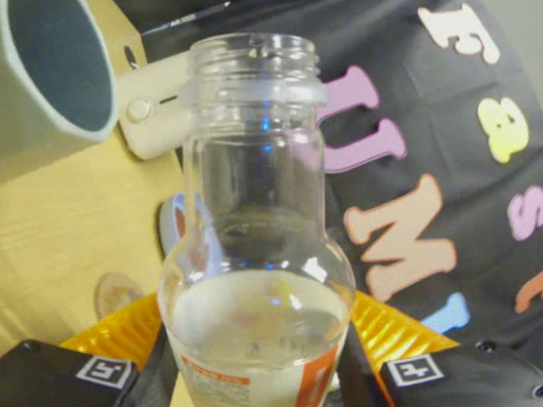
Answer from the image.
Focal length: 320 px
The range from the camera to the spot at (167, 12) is 67.2 cm.
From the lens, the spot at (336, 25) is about 84.5 cm away.
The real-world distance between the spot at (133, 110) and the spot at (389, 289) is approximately 79.6 cm.
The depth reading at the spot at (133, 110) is 34.8 cm.
